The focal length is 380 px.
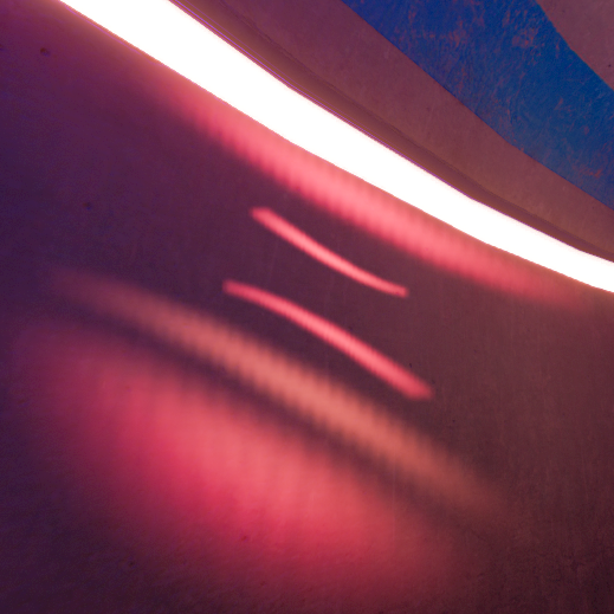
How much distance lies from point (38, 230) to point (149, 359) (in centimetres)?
117

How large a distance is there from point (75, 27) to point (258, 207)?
1940 mm

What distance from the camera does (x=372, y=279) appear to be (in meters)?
4.69

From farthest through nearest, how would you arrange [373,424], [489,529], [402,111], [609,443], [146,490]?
[609,443] > [489,529] > [402,111] > [373,424] > [146,490]

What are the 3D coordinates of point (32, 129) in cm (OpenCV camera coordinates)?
(-190, -124, 270)

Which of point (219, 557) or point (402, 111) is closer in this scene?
point (219, 557)

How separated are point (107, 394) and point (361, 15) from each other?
187 inches

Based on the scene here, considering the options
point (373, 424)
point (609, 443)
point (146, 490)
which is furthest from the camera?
point (609, 443)

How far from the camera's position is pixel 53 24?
9.19 ft

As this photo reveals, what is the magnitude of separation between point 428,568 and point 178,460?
3.44m

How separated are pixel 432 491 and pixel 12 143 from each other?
538 centimetres

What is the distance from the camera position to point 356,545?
4.02m

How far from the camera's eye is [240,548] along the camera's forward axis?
132 inches

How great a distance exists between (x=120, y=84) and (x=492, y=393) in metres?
6.10

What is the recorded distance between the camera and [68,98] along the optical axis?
2.86 m

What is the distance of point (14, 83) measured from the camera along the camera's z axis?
2.66 meters

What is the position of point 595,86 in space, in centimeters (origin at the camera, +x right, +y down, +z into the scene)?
(490, -373, 596)

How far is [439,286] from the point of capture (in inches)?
216

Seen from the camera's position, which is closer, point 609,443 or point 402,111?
point 402,111

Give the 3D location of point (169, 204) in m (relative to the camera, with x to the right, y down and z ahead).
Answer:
(-1.16, -0.89, 3.27)

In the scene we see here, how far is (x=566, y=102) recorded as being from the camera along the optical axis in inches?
239

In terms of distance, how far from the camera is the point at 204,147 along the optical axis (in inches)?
138

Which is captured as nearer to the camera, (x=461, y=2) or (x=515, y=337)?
(x=461, y=2)
